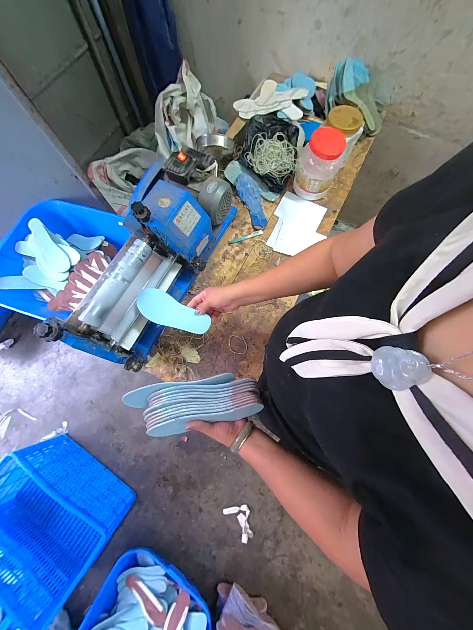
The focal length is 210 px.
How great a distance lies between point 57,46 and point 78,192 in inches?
30.44

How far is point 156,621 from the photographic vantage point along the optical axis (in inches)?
37.20

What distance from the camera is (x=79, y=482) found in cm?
103.8

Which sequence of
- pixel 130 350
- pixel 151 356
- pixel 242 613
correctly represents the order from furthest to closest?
pixel 242 613
pixel 151 356
pixel 130 350

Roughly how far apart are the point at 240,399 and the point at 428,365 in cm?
33.6

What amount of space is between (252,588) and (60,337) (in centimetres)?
151.8

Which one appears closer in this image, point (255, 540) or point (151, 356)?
point (151, 356)

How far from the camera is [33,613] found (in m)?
0.865

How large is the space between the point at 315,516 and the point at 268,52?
1.695 metres

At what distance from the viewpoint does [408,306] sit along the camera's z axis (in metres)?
0.172

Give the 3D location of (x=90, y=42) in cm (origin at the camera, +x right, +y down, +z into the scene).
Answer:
(-77.7, -144.6, 112.2)

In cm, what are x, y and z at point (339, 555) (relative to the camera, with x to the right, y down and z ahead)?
(13.2, 30.7, 27.0)

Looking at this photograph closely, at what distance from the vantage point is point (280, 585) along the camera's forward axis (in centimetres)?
107.1

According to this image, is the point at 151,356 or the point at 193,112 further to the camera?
the point at 193,112

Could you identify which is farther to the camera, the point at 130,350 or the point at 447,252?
the point at 130,350

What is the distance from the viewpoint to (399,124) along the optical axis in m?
0.994

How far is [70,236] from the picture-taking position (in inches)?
41.40

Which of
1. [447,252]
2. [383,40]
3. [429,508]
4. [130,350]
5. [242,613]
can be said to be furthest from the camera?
[242,613]

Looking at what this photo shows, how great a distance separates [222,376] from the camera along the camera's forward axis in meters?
0.451

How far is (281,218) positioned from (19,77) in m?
1.438

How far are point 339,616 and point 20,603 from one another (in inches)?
56.41

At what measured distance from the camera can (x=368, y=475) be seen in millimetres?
161

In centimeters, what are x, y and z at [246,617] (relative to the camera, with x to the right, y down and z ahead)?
(4.3, 135.0, 94.2)
